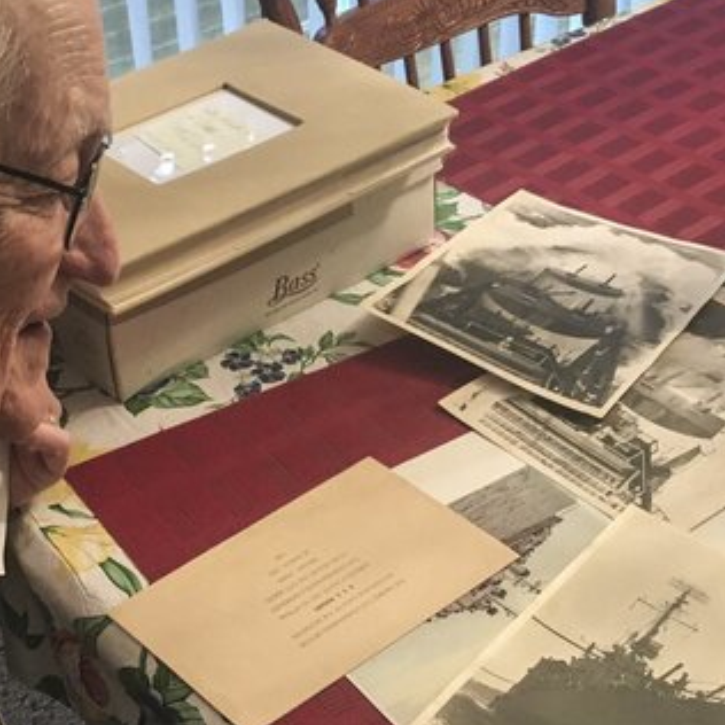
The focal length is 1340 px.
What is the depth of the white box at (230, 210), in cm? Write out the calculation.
Opposite edges: (57, 326), (451, 125)
Actual span ≈ 35.0 cm
Span in pixels = √((451 - 57)² + (326 - 125)²) = 442 px
Distance = focal length · actual span / span in pixels = 1340 · 35.0 / 442 = 106.1 cm
